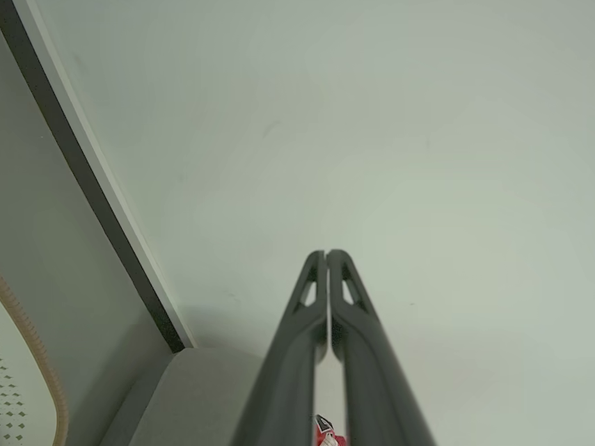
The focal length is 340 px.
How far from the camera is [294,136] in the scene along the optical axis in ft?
1.809

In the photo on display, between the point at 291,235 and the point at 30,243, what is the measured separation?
0.421m

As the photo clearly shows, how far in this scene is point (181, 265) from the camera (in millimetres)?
733

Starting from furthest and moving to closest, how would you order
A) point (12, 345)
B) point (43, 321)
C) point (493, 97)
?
point (43, 321) > point (493, 97) > point (12, 345)

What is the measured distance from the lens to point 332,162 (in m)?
0.566

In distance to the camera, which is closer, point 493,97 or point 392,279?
point 493,97

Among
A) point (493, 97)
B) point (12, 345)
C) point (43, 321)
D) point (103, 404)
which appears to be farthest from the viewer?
point (103, 404)

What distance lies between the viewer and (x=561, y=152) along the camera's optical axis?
506 millimetres

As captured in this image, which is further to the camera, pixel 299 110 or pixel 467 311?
pixel 467 311

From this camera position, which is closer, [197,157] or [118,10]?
[118,10]

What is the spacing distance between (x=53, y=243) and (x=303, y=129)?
459 mm

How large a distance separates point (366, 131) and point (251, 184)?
216mm

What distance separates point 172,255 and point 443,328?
0.614 meters

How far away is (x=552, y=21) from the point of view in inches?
16.58

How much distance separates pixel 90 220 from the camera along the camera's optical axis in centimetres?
66.8

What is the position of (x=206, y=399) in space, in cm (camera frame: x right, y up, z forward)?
(-16.3, -31.8, 60.6)

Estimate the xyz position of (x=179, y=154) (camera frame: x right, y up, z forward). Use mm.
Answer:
(-198, 117, 593)

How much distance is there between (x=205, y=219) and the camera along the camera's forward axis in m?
0.661

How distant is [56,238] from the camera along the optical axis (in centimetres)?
59.3

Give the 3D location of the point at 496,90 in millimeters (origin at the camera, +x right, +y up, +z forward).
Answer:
(289, 194, 476)

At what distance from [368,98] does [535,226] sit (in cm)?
38.2

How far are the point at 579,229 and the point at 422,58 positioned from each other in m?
0.423

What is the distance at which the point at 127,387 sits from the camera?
2.360ft
